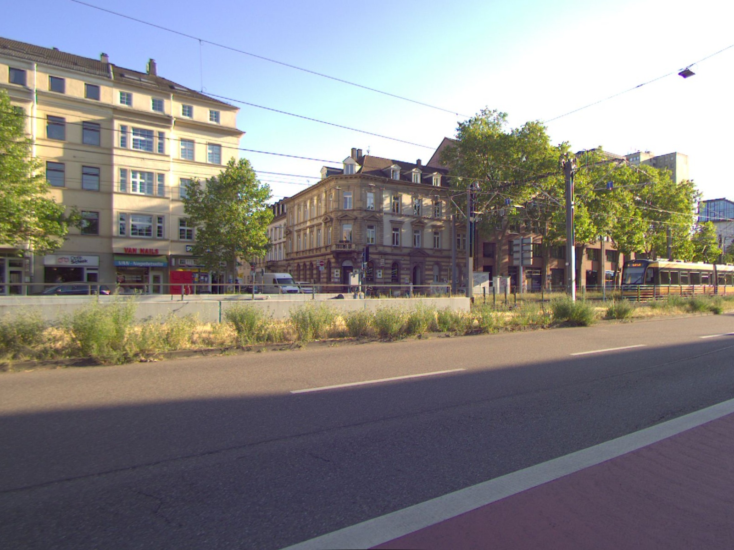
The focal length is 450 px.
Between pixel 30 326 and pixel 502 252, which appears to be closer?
pixel 30 326

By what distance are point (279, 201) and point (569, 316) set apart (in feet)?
201

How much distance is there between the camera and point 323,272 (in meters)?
54.2

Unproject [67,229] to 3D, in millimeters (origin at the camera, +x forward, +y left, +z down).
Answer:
(35147, 22961, -3336)

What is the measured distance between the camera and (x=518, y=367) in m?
7.44

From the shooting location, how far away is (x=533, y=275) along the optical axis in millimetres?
68153

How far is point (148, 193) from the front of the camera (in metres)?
37.5

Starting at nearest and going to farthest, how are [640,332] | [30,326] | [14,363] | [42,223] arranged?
[14,363]
[30,326]
[640,332]
[42,223]

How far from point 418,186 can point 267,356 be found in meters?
49.9

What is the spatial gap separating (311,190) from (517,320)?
159 ft

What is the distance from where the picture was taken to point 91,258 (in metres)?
35.9

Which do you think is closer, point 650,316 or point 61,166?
point 650,316

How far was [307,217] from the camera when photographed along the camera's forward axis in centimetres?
5943

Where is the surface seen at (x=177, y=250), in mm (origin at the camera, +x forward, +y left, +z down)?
(39310, 16319, -2058)

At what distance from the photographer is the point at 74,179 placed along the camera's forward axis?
35.4m

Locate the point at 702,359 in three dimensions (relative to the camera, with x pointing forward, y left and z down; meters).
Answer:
(8.38, -6.32, 1.53)

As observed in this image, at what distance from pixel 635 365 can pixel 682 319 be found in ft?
36.2

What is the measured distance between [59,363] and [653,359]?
1016cm

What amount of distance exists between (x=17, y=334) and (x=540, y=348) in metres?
9.47

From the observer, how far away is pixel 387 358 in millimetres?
8014

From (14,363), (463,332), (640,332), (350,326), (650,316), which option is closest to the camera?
(14,363)

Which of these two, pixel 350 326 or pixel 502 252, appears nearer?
pixel 350 326

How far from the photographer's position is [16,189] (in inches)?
1064
